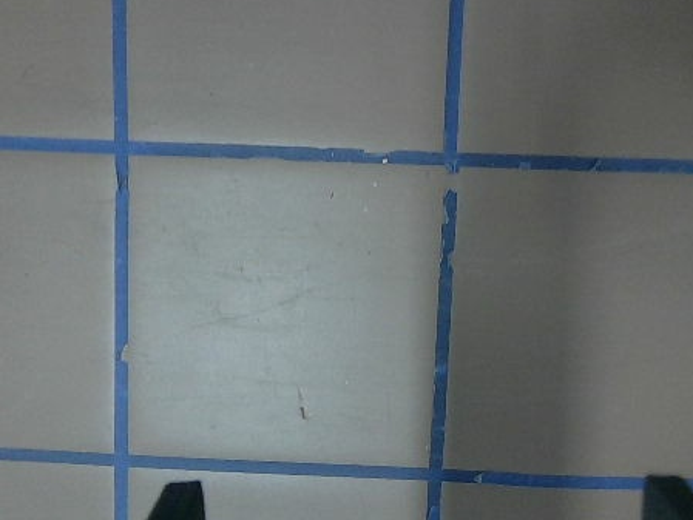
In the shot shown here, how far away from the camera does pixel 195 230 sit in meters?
0.528

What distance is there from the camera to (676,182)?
50.5cm

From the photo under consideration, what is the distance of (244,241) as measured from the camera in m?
0.527

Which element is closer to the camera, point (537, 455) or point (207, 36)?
point (207, 36)

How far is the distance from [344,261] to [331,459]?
15.3 centimetres

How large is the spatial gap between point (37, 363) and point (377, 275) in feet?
0.872

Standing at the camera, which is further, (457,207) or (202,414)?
(202,414)

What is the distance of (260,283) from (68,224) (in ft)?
0.483

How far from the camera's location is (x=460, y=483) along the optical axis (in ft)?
1.797

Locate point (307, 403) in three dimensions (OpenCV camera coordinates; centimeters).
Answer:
(-2.9, 10.8, 54.4)

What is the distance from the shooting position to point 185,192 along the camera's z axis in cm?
52.3

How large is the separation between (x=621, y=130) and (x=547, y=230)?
87mm

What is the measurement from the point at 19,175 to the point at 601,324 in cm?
44.1

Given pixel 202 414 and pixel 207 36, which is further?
pixel 202 414

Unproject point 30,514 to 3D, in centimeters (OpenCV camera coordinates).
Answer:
(-24.7, 19.8, 56.9)

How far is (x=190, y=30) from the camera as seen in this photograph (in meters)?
0.505

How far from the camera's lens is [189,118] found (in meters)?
0.515

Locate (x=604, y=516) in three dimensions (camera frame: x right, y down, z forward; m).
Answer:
(0.196, 0.195, 0.546)

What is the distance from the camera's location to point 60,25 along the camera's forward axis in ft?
1.671

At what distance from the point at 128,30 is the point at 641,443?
48.2 cm

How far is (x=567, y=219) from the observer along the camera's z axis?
51.3cm
